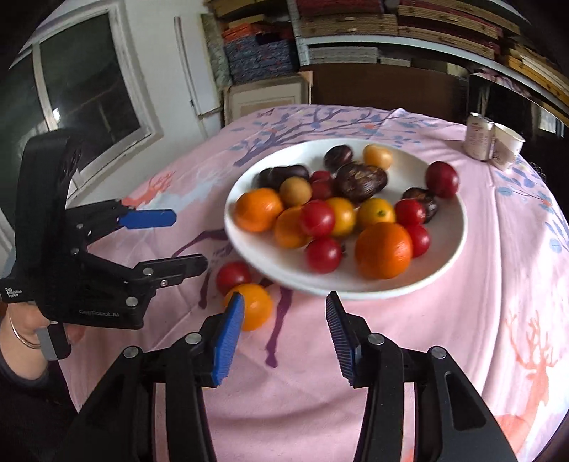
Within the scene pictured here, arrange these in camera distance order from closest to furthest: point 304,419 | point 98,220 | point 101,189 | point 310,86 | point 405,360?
1. point 405,360
2. point 304,419
3. point 98,220
4. point 101,189
5. point 310,86

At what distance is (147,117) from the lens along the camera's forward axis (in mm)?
1001

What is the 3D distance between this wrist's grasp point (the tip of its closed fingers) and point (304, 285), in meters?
0.018

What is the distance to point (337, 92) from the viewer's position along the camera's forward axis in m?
0.991

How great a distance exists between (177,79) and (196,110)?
0.279 meters

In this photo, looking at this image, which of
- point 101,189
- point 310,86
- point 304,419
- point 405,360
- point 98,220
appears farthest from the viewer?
point 310,86

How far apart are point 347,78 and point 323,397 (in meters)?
1.308

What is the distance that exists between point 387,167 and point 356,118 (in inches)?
11.93

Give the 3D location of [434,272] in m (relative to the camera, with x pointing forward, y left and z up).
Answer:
(0.131, -0.106, -0.021)

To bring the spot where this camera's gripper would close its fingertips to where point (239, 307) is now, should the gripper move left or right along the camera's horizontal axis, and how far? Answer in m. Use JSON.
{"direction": "left", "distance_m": 0.026}

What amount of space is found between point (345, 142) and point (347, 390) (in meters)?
0.306

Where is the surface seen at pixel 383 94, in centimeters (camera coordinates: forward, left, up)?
(87.4, -50.8, 77.5)

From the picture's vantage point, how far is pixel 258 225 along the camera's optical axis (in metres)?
0.198

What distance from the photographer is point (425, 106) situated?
78.1 cm

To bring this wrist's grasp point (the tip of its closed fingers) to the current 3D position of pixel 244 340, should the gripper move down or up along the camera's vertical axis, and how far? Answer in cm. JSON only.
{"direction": "down", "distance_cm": 4.0}

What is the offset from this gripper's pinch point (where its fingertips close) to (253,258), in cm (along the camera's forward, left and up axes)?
(3.9, 2.7, 2.4)

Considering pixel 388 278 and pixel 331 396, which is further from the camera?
pixel 388 278

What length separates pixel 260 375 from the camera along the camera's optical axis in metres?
0.136

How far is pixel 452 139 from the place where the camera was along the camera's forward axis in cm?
35.0

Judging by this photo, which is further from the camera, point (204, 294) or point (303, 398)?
point (204, 294)

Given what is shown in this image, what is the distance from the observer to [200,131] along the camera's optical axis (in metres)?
1.304

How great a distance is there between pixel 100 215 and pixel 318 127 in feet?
1.514

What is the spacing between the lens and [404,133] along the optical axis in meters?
0.380

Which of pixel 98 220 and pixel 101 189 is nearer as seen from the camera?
pixel 98 220

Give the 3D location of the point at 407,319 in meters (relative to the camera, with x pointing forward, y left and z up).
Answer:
(0.144, -0.094, -0.060)

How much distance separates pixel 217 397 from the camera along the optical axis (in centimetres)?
12.5

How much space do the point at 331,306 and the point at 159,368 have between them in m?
0.086
